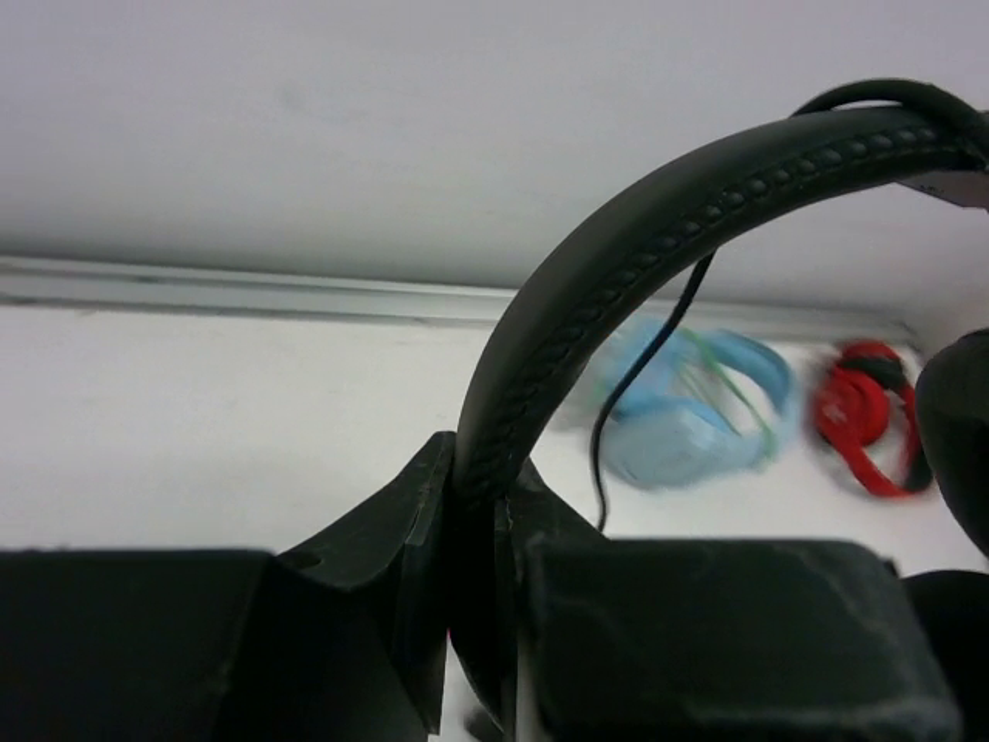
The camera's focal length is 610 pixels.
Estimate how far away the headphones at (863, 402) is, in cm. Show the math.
Actual size ≈ 18.0 cm
Opposite edges: (850, 345), (884, 496)
Size in the image = √((884 - 850)² + (496 - 345)²) = 155 px
Depth = focal length · actual size / size in the image = 610 · 18.0 / 155 = 70.8 cm
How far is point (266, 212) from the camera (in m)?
0.557
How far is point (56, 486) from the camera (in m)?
0.484
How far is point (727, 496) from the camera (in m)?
0.670
